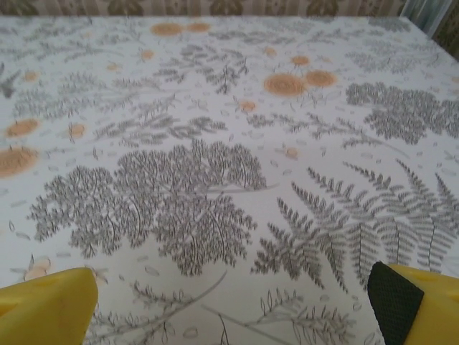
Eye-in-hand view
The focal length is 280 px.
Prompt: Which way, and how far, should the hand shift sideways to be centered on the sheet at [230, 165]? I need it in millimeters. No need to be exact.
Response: Left by 1 mm

